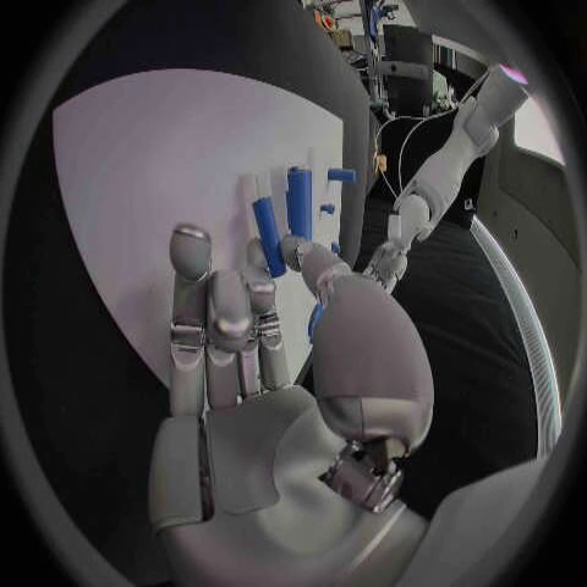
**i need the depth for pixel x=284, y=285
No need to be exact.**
It's 0.21 m away.

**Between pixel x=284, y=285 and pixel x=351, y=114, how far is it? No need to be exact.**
That's roughly 0.37 m.

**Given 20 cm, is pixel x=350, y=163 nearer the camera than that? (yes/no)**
no

